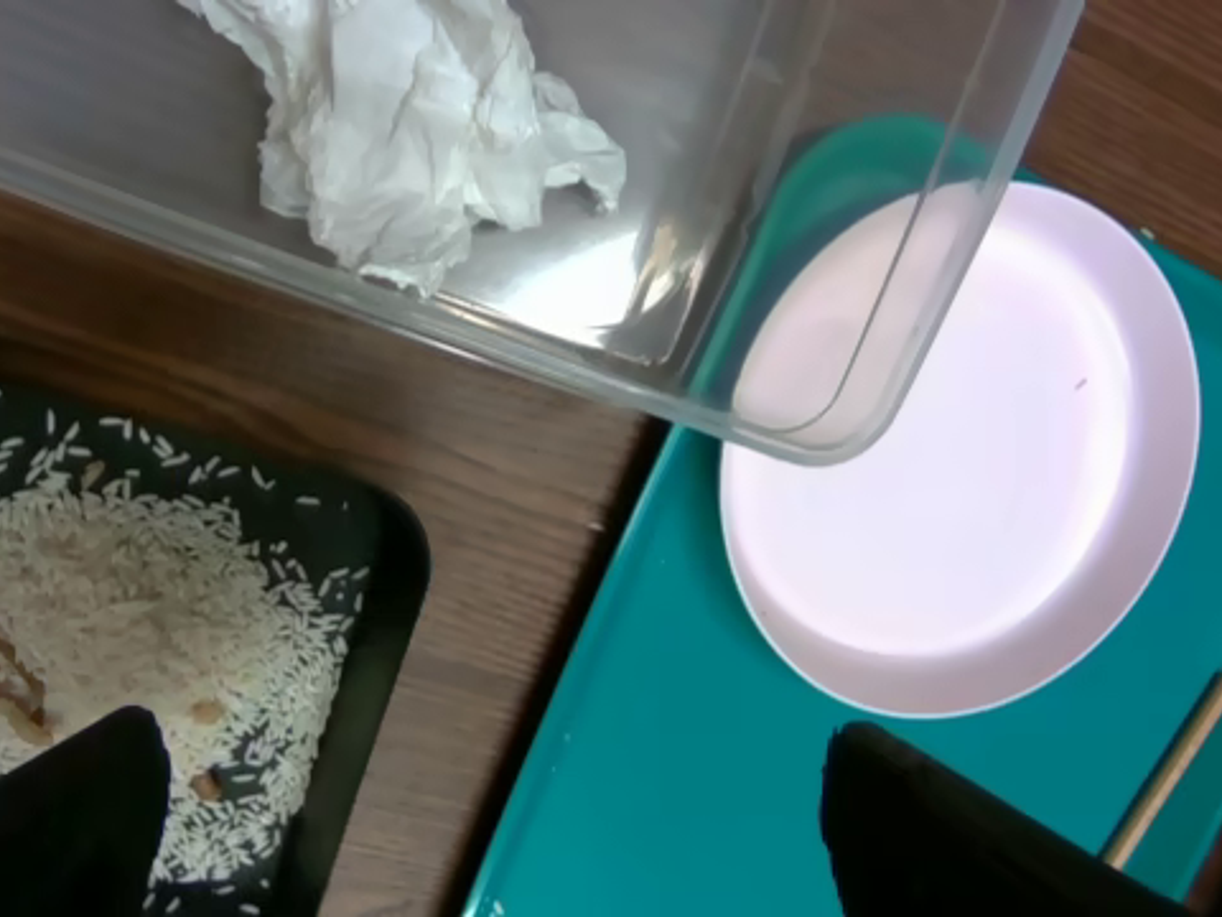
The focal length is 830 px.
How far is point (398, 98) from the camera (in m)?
0.207
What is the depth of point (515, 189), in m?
0.224
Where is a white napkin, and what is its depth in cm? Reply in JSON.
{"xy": [426, 136], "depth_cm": 21.1}
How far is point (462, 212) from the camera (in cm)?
22.0
